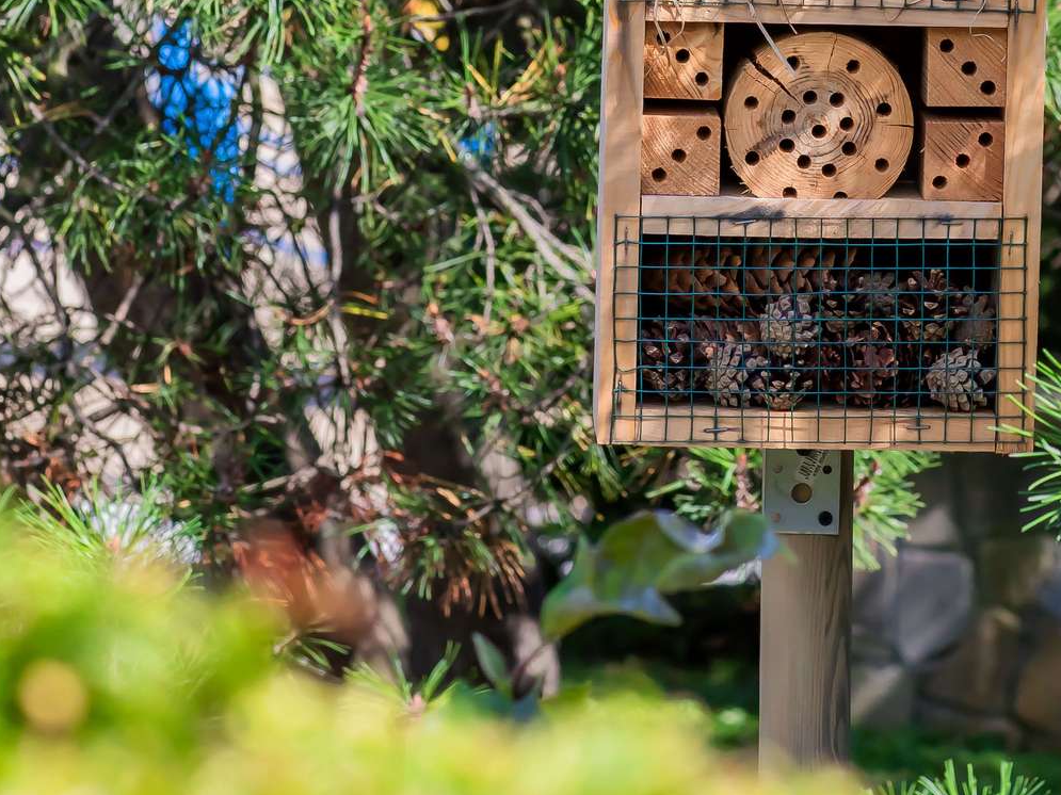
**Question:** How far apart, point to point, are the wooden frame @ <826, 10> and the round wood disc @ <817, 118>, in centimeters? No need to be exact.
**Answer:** Roughly 8 centimeters.

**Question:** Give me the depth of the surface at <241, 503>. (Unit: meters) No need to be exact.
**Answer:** It's roughly 2.27 meters from the lens.

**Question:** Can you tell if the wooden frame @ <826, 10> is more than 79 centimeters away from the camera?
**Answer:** yes

